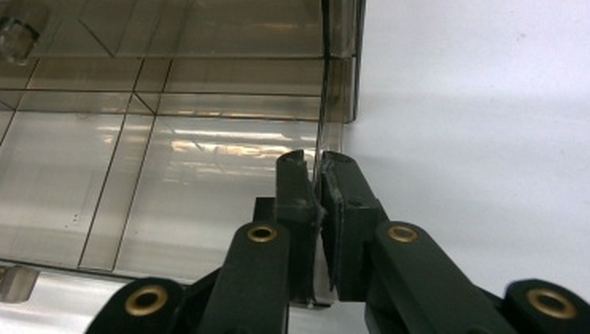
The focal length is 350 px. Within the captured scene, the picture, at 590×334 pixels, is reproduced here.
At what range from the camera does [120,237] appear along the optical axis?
0.128 m

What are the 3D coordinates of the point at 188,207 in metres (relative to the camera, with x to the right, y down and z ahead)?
(-0.040, 0.015, 0.130)

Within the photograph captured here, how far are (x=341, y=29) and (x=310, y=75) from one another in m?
0.054

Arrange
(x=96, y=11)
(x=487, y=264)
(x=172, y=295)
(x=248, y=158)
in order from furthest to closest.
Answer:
1. (x=248, y=158)
2. (x=487, y=264)
3. (x=96, y=11)
4. (x=172, y=295)

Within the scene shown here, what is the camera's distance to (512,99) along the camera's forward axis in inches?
5.21

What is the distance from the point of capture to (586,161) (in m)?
0.121

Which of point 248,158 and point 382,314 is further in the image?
point 248,158

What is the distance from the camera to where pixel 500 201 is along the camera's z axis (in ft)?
0.394

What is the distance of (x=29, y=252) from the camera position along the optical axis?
0.129 meters

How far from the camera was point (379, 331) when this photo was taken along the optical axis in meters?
0.067

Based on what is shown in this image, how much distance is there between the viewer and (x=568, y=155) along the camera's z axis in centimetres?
12.3

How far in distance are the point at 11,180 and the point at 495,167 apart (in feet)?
0.629

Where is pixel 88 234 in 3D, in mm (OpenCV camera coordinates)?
(-79, 26, 129)

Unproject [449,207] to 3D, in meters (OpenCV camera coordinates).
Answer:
(0.053, 0.014, 0.121)

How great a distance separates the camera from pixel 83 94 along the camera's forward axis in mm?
154

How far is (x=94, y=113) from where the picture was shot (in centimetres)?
15.0

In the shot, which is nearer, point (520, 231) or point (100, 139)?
point (520, 231)

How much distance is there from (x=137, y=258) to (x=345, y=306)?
7.6 centimetres

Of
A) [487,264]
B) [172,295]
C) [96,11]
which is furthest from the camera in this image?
[487,264]

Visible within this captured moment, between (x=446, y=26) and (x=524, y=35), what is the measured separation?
30mm

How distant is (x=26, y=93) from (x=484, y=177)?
0.661ft

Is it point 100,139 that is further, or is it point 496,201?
point 100,139

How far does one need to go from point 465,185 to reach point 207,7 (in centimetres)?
10.2
